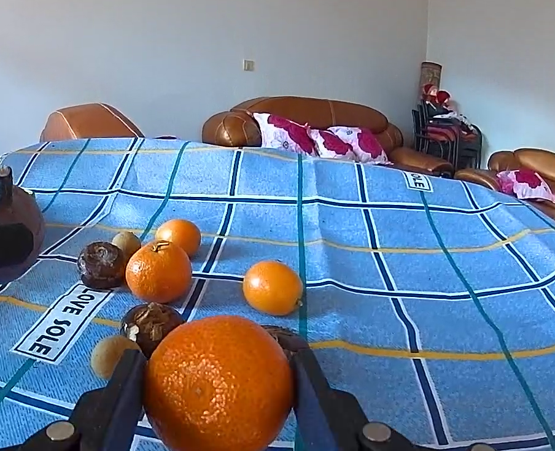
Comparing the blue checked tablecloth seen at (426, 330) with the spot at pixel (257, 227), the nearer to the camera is the blue checked tablecloth seen at (426, 330).
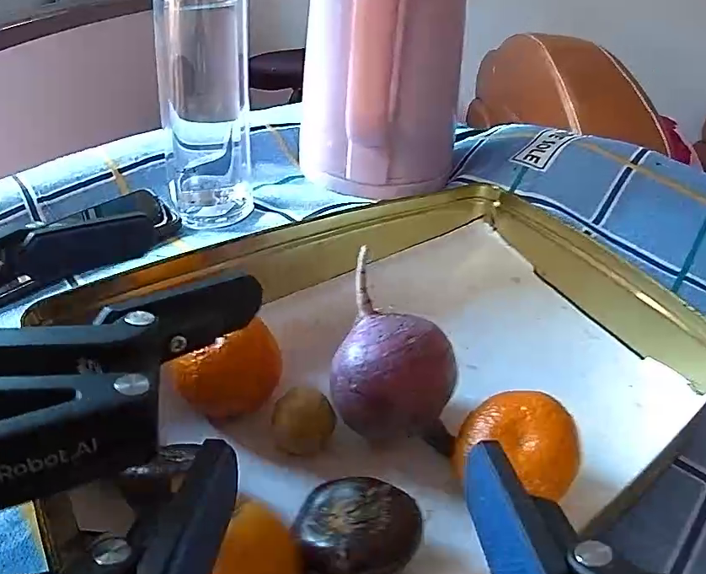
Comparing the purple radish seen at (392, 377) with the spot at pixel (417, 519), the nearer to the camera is the spot at pixel (417, 519).
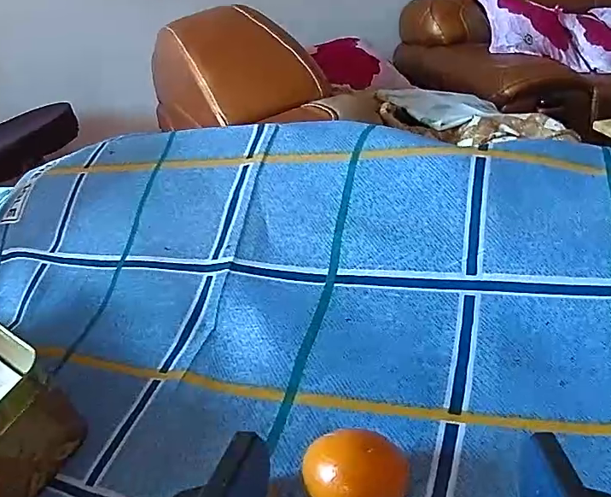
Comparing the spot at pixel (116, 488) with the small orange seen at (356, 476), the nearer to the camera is the small orange seen at (356, 476).
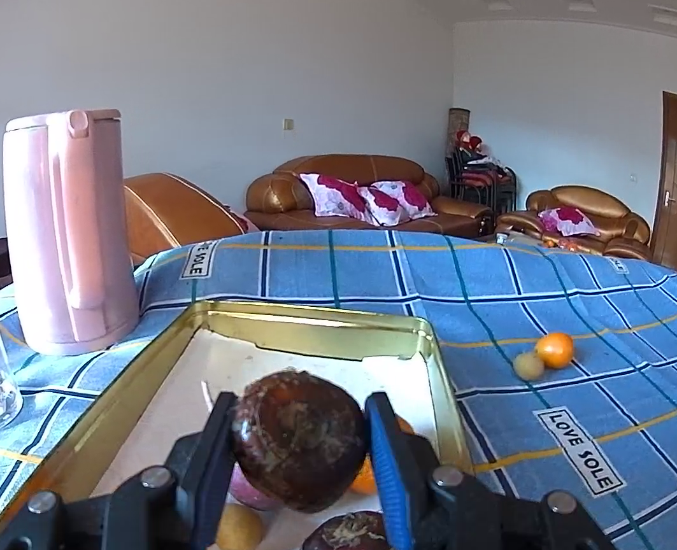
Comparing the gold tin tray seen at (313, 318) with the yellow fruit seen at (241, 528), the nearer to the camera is the yellow fruit.
